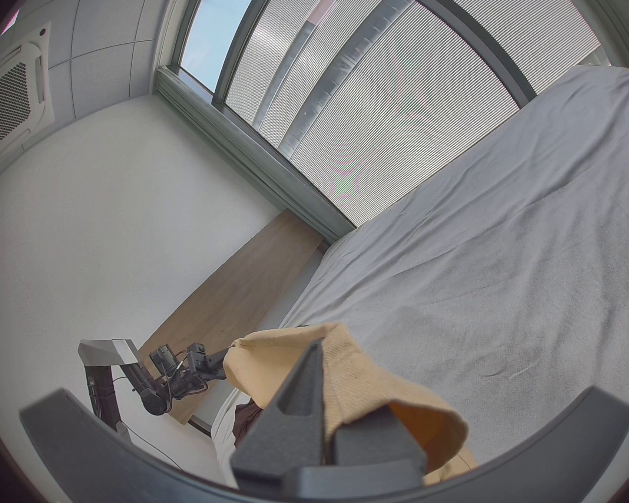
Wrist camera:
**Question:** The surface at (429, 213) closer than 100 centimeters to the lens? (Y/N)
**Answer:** Y

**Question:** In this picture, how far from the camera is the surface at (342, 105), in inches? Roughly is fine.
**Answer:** 38 inches

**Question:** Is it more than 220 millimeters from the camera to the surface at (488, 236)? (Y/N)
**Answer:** Y

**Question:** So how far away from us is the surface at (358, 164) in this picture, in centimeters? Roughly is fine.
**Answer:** 117 centimeters

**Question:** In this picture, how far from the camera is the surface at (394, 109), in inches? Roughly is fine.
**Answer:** 34 inches

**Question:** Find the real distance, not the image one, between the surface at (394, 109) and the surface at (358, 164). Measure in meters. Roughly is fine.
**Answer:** 0.41 meters

